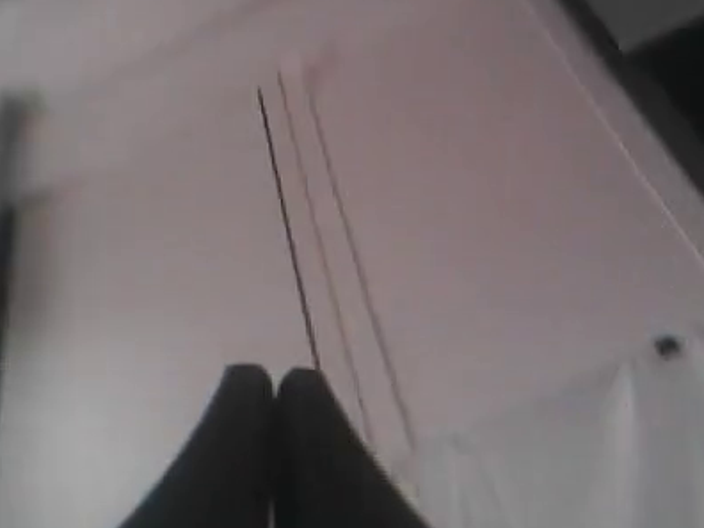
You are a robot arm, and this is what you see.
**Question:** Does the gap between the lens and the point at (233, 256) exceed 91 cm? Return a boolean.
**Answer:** true

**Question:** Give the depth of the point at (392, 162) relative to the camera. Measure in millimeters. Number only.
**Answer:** 1172

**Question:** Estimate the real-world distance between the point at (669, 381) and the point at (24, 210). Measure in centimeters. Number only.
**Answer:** 102.1

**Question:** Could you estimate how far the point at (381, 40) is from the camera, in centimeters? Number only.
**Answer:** 133.6

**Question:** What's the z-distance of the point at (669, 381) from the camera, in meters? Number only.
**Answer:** 0.864

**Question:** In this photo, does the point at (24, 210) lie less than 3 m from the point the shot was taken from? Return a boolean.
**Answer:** true

